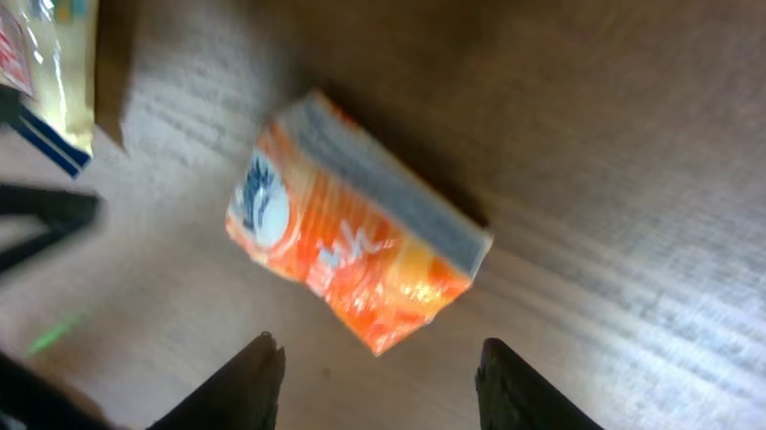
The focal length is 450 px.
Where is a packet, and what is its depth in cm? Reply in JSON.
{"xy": [339, 221], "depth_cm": 12.8}
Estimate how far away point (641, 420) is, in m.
0.154
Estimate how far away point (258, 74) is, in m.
0.154
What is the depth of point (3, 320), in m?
0.364
